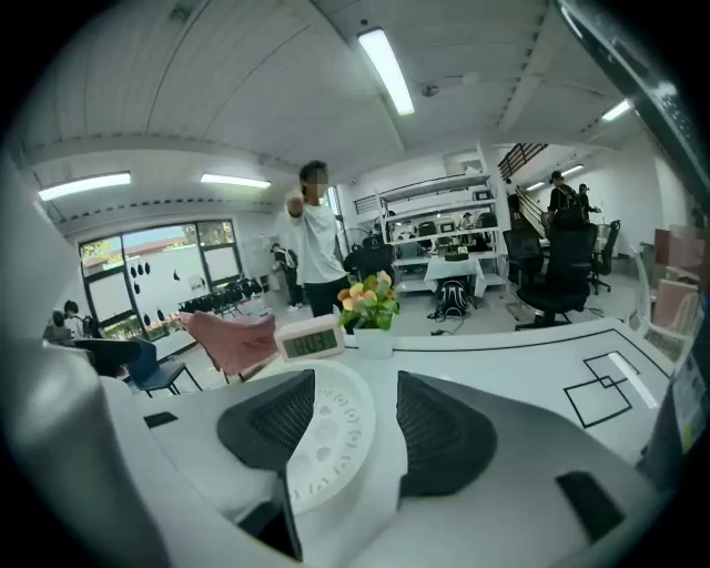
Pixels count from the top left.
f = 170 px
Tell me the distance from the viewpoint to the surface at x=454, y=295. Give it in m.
Approx. 1.86m.
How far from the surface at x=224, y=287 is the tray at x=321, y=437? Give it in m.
Approx. 3.18m.
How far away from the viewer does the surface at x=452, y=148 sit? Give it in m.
Approx. 2.32m.
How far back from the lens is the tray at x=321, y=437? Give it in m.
Approx. 0.17m.
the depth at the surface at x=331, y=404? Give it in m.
Approx. 0.22m.
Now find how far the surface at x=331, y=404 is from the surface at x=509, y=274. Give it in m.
Approx. 2.36m.
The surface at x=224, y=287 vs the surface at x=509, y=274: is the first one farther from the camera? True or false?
True.
